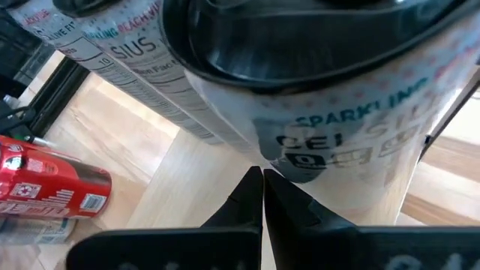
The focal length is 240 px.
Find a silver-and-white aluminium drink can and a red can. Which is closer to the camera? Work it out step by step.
Silver-and-white aluminium drink can: pixel (118, 22), depth ≈ 6.5 cm
Red can: pixel (54, 187), depth ≈ 24.9 cm
Comparison: 6.5 < 24.9
Answer: silver-and-white aluminium drink can
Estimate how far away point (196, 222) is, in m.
0.204
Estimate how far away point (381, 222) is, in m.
0.152
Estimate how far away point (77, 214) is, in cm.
28.4
